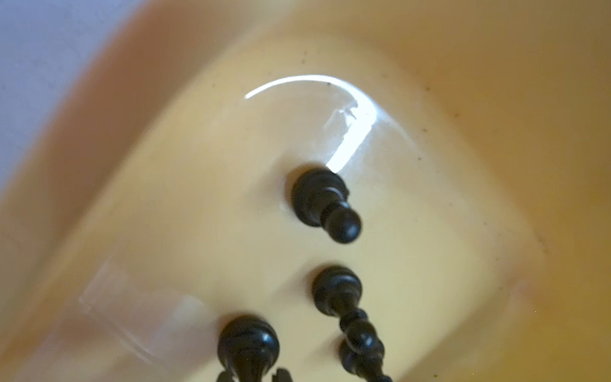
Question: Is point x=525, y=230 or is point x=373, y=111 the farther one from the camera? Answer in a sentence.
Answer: Of point x=525, y=230 and point x=373, y=111, the more distant from the viewpoint is point x=525, y=230.

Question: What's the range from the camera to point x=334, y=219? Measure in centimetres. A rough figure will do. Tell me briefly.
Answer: The picture puts point x=334, y=219 at a depth of 8 cm.

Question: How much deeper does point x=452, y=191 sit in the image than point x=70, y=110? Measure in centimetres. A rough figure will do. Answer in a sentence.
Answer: Taking point x=70, y=110 as the reference, point x=452, y=191 is farther away by 4 cm.

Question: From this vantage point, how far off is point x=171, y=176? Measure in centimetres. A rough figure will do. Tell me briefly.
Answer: The range from the camera to point x=171, y=176 is 9 cm.

